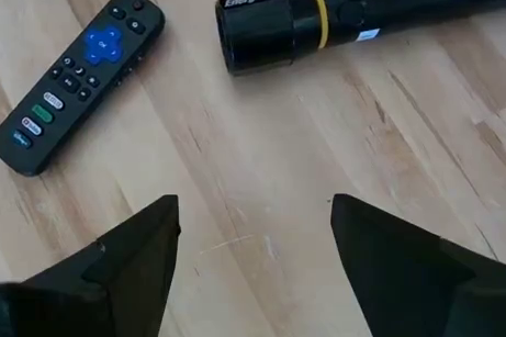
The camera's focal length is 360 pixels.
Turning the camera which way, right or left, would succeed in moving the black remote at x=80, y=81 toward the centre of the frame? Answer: Left.
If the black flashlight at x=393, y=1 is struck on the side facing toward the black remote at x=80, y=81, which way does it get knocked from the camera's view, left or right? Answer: Right.
